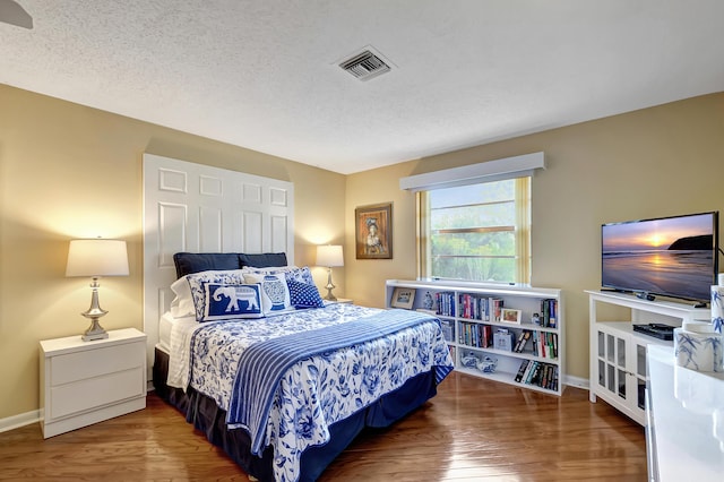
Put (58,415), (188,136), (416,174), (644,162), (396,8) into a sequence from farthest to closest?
(416,174) → (188,136) → (644,162) → (58,415) → (396,8)

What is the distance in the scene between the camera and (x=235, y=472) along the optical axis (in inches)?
75.0

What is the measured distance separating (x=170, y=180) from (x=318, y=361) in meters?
2.38

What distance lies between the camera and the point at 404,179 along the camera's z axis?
164 inches

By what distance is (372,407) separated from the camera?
87.3 inches

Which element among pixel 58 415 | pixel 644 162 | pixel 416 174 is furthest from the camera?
pixel 416 174

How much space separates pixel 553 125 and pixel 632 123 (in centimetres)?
58

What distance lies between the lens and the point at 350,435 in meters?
2.05

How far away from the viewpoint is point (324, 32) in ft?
5.86

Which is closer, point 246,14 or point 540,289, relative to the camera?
point 246,14

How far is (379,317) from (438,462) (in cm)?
104

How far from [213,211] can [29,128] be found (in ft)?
4.71

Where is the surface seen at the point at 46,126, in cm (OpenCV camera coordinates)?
(-237, -86, 254)

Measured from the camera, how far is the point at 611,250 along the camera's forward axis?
269 centimetres

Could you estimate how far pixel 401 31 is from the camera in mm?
1783

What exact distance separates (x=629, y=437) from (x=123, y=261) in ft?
12.3

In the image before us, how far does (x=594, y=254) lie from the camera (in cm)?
297

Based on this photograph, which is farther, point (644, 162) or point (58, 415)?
point (644, 162)

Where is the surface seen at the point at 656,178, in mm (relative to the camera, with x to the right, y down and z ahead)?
(2349, -500, 2695)

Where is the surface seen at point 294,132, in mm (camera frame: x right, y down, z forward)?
(-653, -1048, 3281)

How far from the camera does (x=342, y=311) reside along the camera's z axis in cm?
301

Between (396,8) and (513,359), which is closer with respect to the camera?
(396,8)

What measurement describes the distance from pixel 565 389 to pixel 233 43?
3666mm
